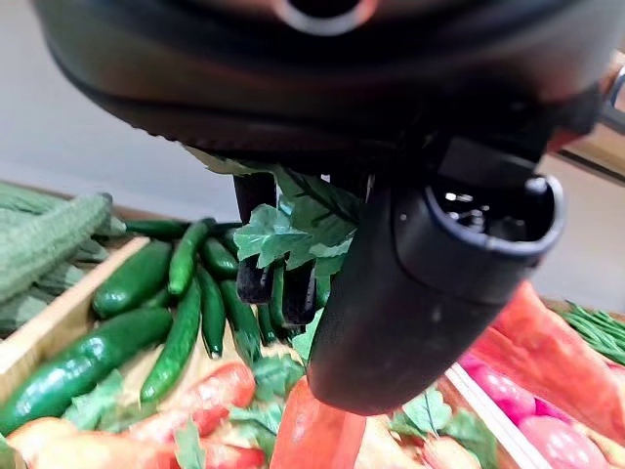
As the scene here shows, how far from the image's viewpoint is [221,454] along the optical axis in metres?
0.182

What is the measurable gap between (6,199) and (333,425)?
537 mm

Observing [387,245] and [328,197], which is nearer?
[387,245]

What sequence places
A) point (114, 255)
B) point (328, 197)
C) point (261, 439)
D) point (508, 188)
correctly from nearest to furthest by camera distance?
point (508, 188)
point (328, 197)
point (261, 439)
point (114, 255)

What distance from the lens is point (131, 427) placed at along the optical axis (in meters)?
0.194

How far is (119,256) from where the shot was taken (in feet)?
1.152

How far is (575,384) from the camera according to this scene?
0.114 meters

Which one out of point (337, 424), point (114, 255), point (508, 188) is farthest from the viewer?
point (114, 255)

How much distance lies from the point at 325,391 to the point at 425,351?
3.6 cm

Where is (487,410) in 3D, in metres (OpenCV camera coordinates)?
(0.142, 0.147, 0.263)

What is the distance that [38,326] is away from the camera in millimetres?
220

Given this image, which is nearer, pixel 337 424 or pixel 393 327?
pixel 393 327

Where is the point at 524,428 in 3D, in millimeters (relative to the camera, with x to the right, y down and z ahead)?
(171, 158, 255)

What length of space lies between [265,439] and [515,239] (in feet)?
0.726

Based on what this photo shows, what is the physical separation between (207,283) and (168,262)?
0.057 m

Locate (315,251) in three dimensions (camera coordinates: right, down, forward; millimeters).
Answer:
(-4, 2, 104)

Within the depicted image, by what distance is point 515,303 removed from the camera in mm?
110

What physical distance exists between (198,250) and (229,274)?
0.200ft

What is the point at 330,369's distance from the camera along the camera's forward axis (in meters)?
0.079

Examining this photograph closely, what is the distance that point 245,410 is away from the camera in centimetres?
22.9

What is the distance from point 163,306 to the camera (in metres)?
0.319

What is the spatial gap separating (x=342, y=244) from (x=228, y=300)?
29.8 cm

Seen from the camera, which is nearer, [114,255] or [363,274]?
[363,274]
